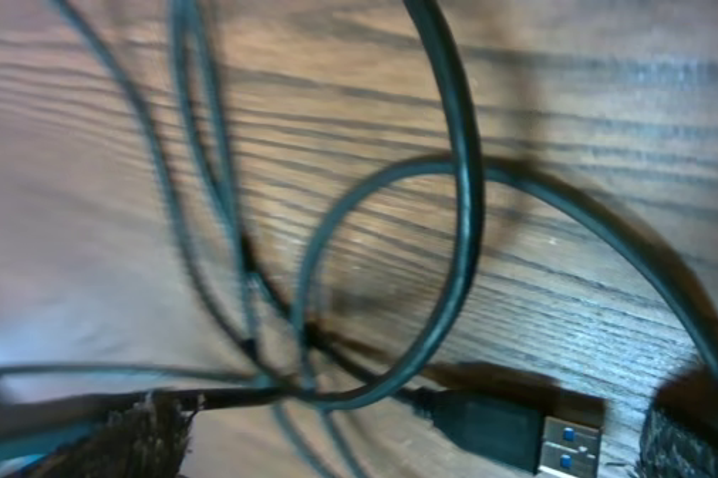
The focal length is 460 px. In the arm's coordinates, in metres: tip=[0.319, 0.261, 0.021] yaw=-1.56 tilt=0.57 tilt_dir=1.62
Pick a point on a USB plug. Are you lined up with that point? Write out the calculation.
USB plug: at (538, 434)
Spot straight below the gripper: (483, 347)
Error right in the picture ≈ 0.019 m
Error up in the picture ≈ -0.014 m
Picture right, in the arm's axes = (cos(yaw), sin(yaw)) = (cos(-1.56), sin(-1.56)) = (0.011, -1.000)
Picture up, in the arm's axes = (-sin(yaw), cos(yaw)) = (1.000, 0.011)
Move = error right × picture right + error up × picture up = 0.019 × (0.011, -1.000) + (-0.014) × (1.000, 0.011) = (-0.014, -0.019) m
New position = tip + move = (0.319, 0.261) + (-0.014, -0.019) = (0.305, 0.242) m
Distance to move = √((-0.014)² + (-0.019)²) = 0.024 m
Lined up (within 0.02 m)? 0.024 ≥ 0.02, so no
